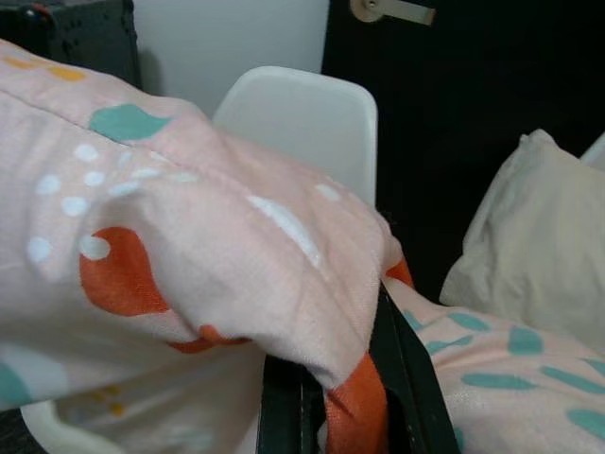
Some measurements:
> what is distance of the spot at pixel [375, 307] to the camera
2.7 in
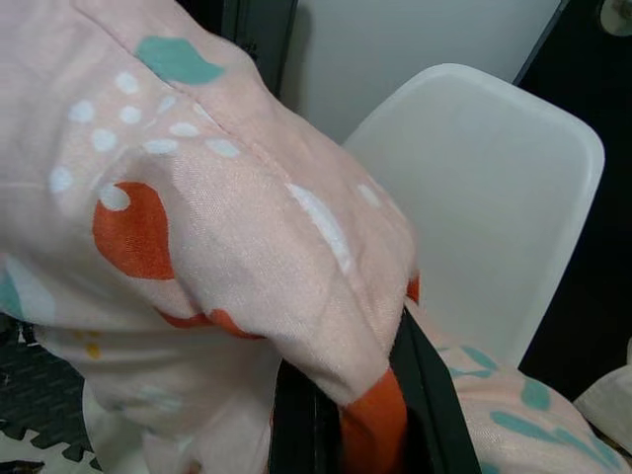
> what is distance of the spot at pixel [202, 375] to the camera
4.6 in
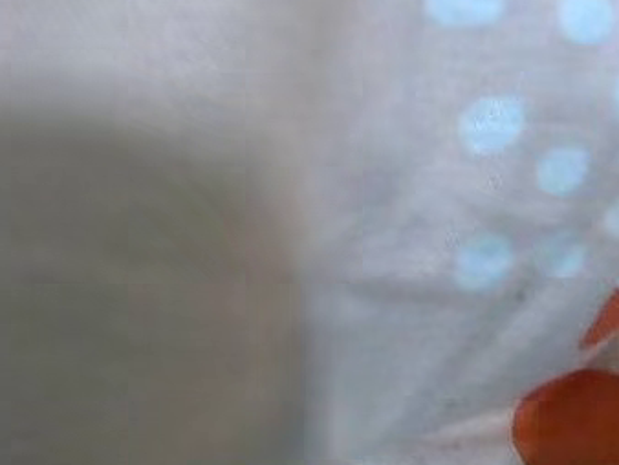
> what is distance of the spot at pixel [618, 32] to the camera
3.4 in
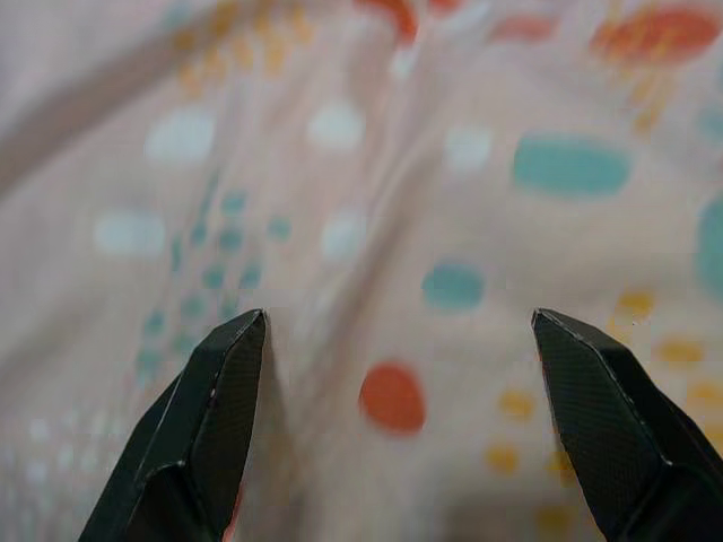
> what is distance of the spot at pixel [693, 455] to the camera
2.6 in
